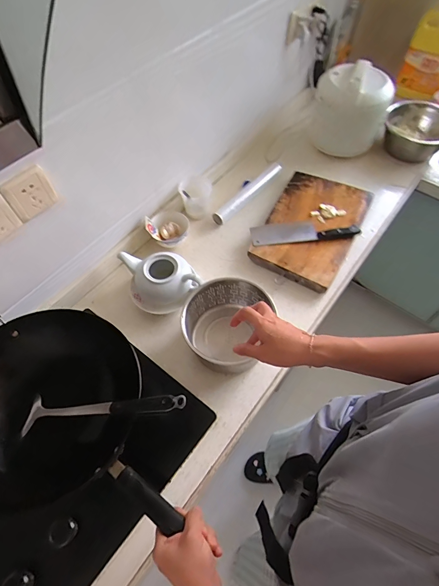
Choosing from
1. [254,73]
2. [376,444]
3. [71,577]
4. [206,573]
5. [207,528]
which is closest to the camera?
[376,444]

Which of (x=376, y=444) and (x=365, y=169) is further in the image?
(x=365, y=169)

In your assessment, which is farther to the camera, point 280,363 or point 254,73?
point 254,73

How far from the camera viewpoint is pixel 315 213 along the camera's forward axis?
993 millimetres

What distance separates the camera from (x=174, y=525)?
46.0 centimetres

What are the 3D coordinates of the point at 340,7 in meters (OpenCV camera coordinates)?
(0.381, -0.898, 1.042)

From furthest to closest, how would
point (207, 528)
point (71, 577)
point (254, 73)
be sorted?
point (254, 73)
point (71, 577)
point (207, 528)

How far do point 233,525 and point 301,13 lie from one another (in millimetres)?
1758

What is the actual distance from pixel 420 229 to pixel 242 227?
2.293ft

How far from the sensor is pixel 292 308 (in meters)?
0.884

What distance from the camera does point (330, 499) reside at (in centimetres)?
34.0

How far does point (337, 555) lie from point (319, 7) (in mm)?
1355

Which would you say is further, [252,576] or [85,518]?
[252,576]

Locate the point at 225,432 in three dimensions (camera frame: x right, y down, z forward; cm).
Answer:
(1.2, 29.8, 70.5)

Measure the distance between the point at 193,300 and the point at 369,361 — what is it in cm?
42.5

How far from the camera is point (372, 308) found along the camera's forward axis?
1.667m

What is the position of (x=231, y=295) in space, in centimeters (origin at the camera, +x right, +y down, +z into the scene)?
(2.9, 0.5, 82.7)

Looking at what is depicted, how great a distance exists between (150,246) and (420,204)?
36.70 inches

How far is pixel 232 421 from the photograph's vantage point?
714mm

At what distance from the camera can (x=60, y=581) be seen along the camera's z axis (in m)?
0.644

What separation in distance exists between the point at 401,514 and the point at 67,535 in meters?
0.593

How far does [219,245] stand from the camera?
0.955m

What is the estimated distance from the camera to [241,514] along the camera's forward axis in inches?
50.33
